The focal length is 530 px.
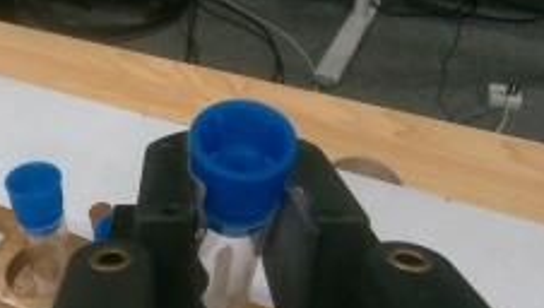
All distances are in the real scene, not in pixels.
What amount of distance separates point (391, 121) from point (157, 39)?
1342 millimetres

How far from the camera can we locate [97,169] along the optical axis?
32.1cm

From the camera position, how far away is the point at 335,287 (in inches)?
2.96

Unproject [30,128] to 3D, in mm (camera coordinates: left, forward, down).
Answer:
(170, 347, -18)

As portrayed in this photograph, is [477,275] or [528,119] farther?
[528,119]

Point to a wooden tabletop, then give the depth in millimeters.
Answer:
[441, 157], 381 millimeters

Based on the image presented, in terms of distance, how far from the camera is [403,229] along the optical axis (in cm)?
30.6

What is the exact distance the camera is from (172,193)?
0.070m

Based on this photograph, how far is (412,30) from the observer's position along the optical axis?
1708mm

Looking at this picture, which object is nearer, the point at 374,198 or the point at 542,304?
the point at 542,304

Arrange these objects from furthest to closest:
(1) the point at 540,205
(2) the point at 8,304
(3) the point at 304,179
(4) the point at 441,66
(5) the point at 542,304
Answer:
(4) the point at 441,66 > (1) the point at 540,205 > (5) the point at 542,304 > (2) the point at 8,304 > (3) the point at 304,179

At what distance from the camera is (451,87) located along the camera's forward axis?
4.913ft

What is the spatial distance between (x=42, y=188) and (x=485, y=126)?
1374 millimetres

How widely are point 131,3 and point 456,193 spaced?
4.694ft

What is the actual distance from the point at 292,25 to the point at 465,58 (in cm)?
51.4

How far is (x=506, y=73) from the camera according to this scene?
5.118ft

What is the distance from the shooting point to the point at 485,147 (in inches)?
15.37

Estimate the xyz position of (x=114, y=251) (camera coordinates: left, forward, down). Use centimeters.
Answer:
(1.9, 6.2, 1.2)
